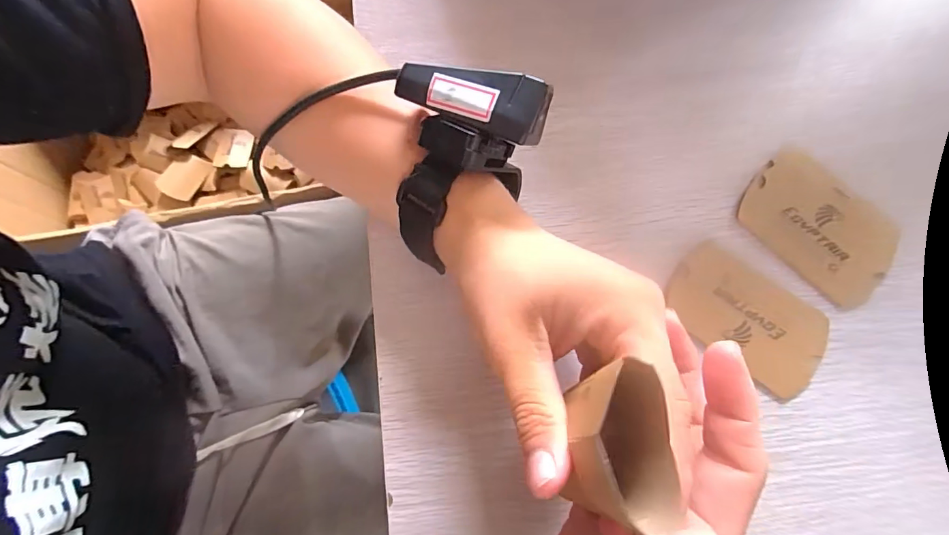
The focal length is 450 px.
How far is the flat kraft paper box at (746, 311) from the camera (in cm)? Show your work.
Edges: (670, 275), (817, 369)
Actual span: about 10.7 cm
Span in pixels = sqrt((817 - 670)^2 + (369 - 275)^2) = 174 px
Distance from the camera = focal length * actual span / span in pixels = 450 * 10.7 / 174 = 27.7 cm
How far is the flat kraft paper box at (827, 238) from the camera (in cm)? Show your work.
Edges: (754, 175), (882, 281)
Actual span: about 10.7 cm
Span in pixels = sqrt((882 - 754)^2 + (281 - 175)^2) = 166 px
Distance from the camera = focal length * actual span / span in pixels = 450 * 10.7 / 166 = 29.0 cm
